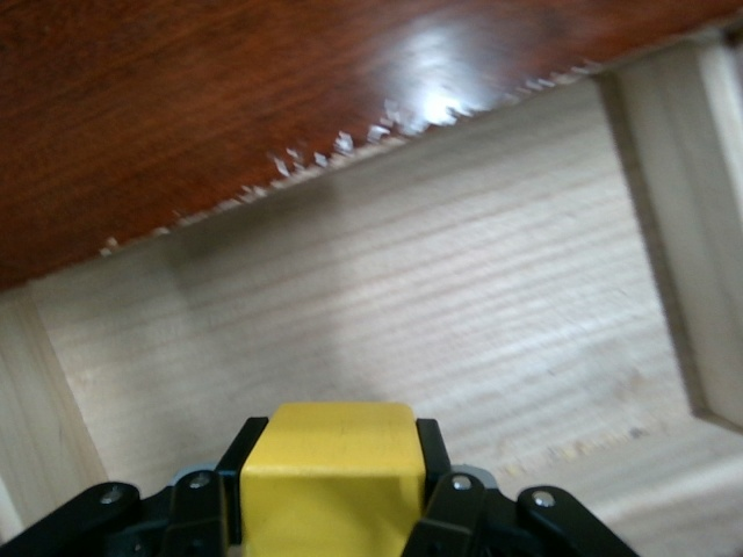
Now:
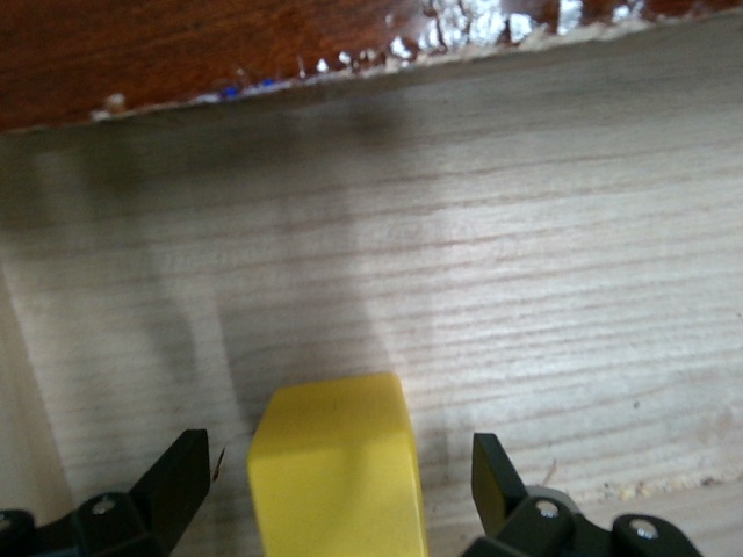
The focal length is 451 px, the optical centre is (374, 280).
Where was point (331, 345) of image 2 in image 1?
[303, 372]
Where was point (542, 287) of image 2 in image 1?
[457, 298]
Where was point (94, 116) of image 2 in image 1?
[103, 253]
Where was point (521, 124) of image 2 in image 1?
[412, 181]
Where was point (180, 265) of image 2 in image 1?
[182, 331]
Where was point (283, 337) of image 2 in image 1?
[266, 372]
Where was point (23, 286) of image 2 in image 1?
[73, 366]
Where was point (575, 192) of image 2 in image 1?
[464, 222]
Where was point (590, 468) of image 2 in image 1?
[532, 437]
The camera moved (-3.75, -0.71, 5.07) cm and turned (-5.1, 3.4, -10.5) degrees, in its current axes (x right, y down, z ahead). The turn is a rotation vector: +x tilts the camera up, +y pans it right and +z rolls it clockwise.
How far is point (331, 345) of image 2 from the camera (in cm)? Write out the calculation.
Same point in image 1: (303, 372)
Lens distortion: small
Corrected for the turn = (303, 372) rotated by (5.1, -3.4, 10.5) degrees = (265, 315)
Parallax in x = 265 - 331 = -66 px
Pixels from centre = 265 - 374 = -109 px
Depth = (focal length * move right - pixels from centre * move ahead) / parallax = (451 * (-3.75) - (-109) * 5.07) / (-66) = (-1691.25 - (-552.63)) / (-66) = -1138.62 / (-66) = 17.3 cm
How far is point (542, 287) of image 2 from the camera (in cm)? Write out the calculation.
Same point in image 1: (457, 298)
Lens distortion: small
Corrected for the turn = (457, 298) rotated by (5.1, -3.4, 10.5) degrees = (429, 270)
Parallax in x = 429 - 542 = -113 px
Pixels from centre = 429 - 374 = 55 px
Depth = (focal length * move right - pixels from centre * move ahead) / parallax = (451 * (-3.75) - 55 * 5.07) / (-113) = (-1691.25 - 278.85) / (-113) = -1970.1 / (-113) = 17.4 cm
